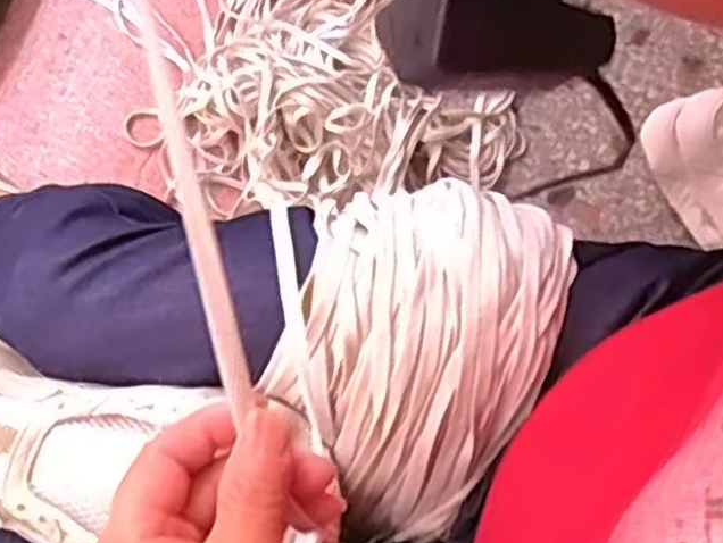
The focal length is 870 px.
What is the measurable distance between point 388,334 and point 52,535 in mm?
173

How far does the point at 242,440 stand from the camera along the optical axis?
280 mm

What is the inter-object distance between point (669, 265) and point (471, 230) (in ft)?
0.33

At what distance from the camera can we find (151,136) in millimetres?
862

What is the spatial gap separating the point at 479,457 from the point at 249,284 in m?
0.13

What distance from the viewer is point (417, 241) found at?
41.7 centimetres

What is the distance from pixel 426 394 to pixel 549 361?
59 millimetres

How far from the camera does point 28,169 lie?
33.20 inches

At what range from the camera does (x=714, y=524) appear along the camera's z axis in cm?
21.2

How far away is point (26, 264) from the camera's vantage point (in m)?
0.43

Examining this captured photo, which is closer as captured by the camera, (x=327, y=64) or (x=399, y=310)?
(x=399, y=310)

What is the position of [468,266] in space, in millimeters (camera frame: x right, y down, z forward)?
(48, -3, 406)

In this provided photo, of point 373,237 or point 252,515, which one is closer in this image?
point 252,515

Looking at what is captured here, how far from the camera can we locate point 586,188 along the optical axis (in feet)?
2.98

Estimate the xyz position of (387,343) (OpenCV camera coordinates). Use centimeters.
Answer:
(1.1, 3.2, 39.8)

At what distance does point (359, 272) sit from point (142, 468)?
0.17 metres

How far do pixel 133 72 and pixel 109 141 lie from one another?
0.249ft

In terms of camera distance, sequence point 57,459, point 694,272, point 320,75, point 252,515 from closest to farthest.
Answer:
point 252,515 < point 57,459 < point 694,272 < point 320,75

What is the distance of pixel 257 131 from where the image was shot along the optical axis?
830mm

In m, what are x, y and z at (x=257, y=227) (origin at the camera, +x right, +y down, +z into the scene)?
(-0.053, -0.022, 0.439)

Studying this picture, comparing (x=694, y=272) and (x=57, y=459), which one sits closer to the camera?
(x=57, y=459)

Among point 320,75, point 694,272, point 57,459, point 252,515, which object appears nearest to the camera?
point 252,515

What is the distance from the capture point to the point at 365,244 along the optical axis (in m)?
0.42
